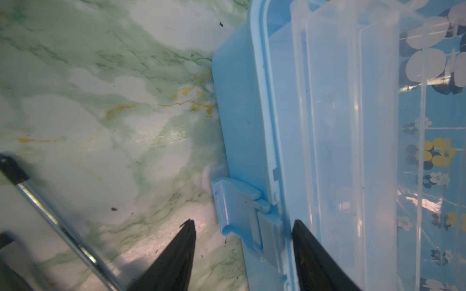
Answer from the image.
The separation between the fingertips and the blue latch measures 0.019m.
